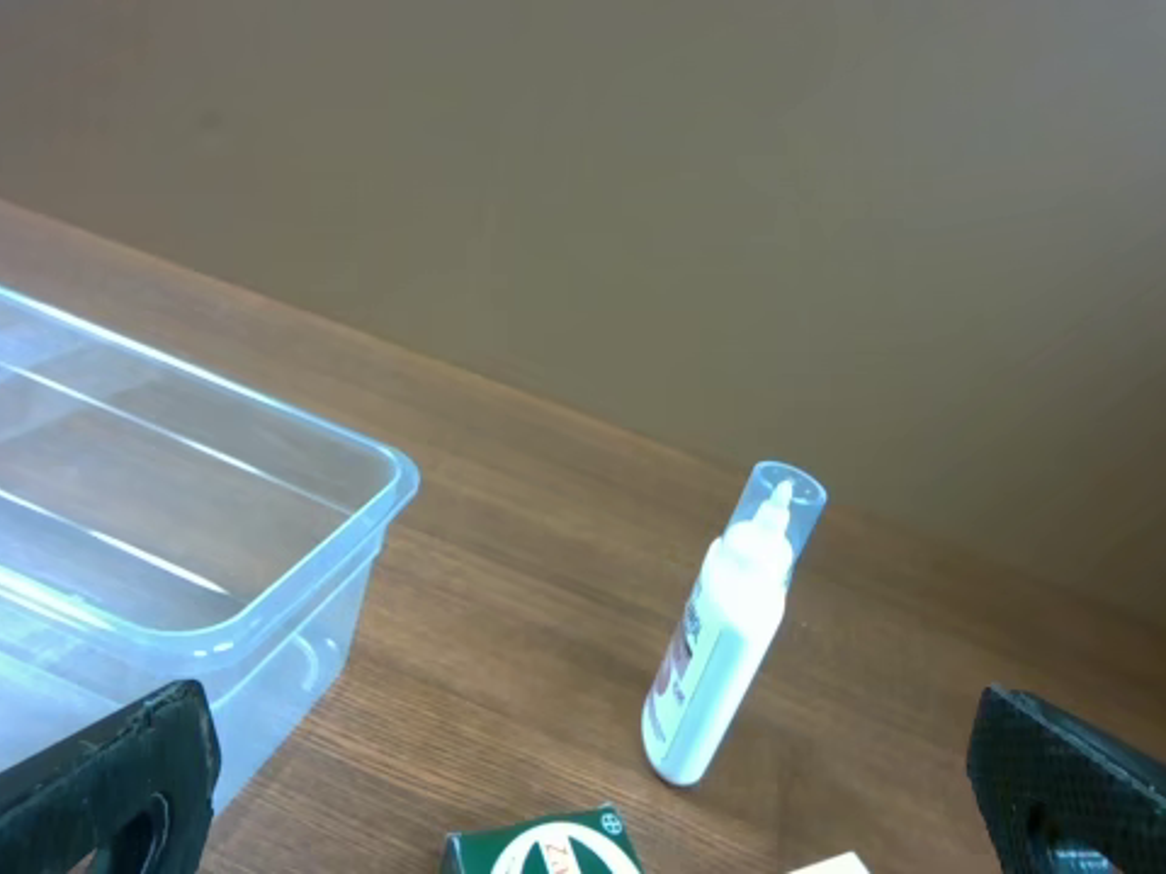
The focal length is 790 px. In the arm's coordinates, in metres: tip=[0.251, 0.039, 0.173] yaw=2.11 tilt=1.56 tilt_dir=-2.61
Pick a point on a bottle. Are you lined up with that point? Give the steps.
Bottle: at (727, 630)
Spot straight below the gripper: below the picture
Gap right in the picture: about 0.077 m
Gap up in the picture: about 0.167 m
Picture right, in the arm's axes = (cos(yaw), sin(yaw)) = (cos(2.11), sin(2.11)) = (-0.513, 0.858)
Picture up, in the arm's axes = (-sin(yaw), cos(yaw)) = (-0.858, -0.513)
Move = gap right * picture right + gap up * picture up = 0.077 * (-0.513, 0.858) + 0.167 * (-0.858, -0.513) = (-0.183, -0.020) m
Target = tip + move = (0.251, 0.039) + (-0.183, -0.020) = (0.068, 0.019) m
Length of the move = sqrt((-0.183)^2 + (-0.020)^2) = 0.184 m
Lined up (within 0.02 m)? 0.184 >= 0.02, so no
